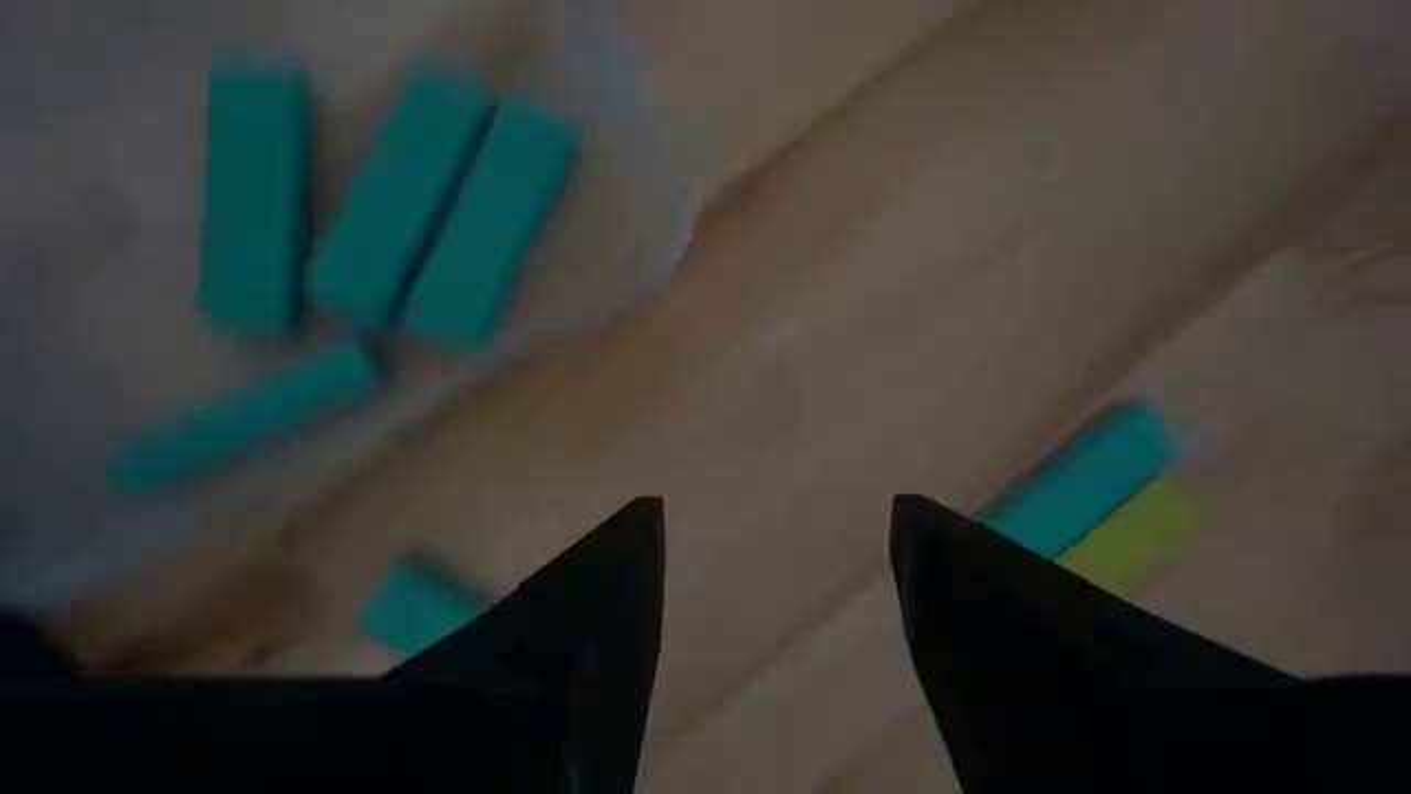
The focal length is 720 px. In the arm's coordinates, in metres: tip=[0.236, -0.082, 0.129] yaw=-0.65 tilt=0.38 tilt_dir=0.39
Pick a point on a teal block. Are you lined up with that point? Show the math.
Teal block: at (512, 186)
Where the gripper would land: (661, 451)
Error right in the image ≈ -0.047 m
Error up in the image ≈ 0.082 m
Image right, in the arm's axes = (cos(yaw), sin(yaw)) = (cos(-0.65), sin(-0.65)) = (0.796, -0.605)
Image up, in the arm's axes = (-sin(yaw), cos(yaw)) = (0.605, 0.796)
Move = error right · image right + error up · image up = -0.047 · (0.796, -0.605) + 0.082 · (0.605, 0.796) = (0.012, 0.094) m
Goal = tip + move = (0.236, -0.082) + (0.012, 0.094) = (0.248, 0.012) m
Distance to move = √(0.012² + 0.094²) = 0.095 m
Lined up (within 0.02 m)? 0.095 ≥ 0.02, so no
